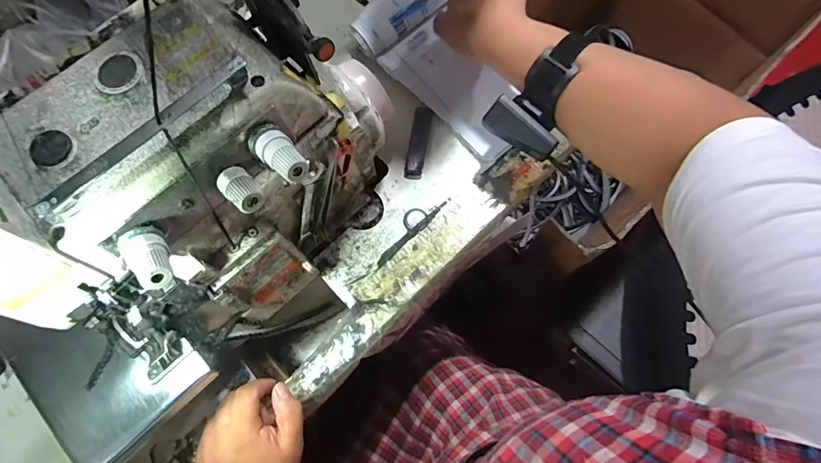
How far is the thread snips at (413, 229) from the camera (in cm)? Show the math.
Opposite edges: (376, 265), (450, 198)
True size ≈ 10.6 cm
Size in pixels = √((450 - 376)² + (265 - 198)²) = 100 px
Focal length ≈ 410 px
Depth = focal length · true size / size in pixels = 410 · 10.6 / 100 = 43.5 cm
